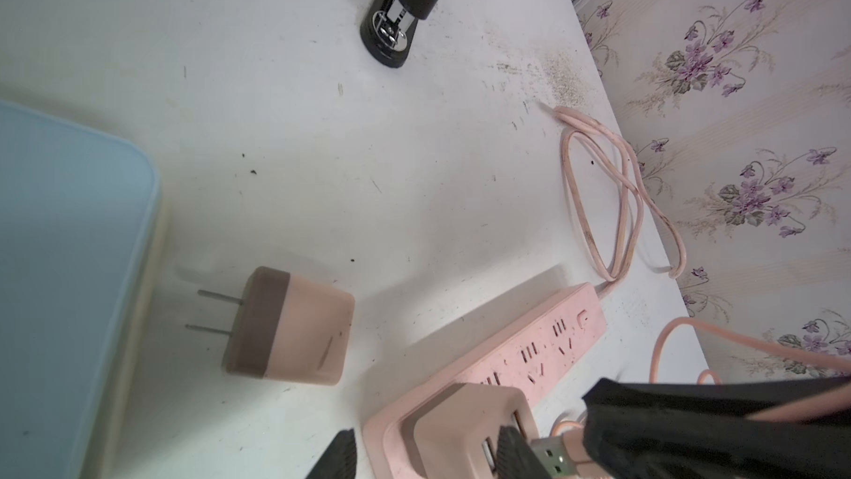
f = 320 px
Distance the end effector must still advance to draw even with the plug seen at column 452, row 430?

2.0 cm

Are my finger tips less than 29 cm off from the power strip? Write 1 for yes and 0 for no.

1

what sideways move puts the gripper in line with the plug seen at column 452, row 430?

0.9 cm to the right

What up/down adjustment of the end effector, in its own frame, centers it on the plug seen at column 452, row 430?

2.0 cm down

